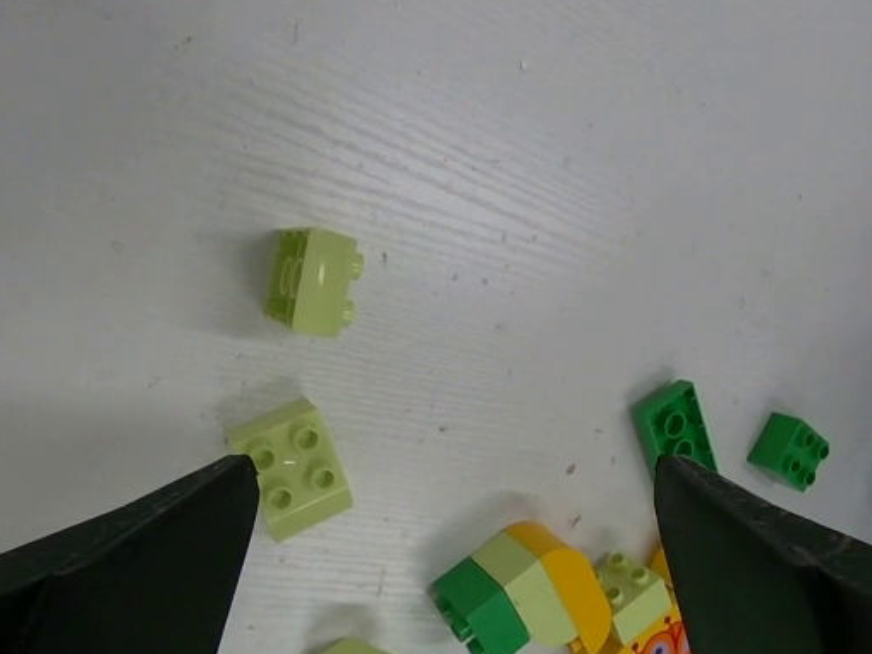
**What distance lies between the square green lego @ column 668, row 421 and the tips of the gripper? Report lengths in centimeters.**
19.6

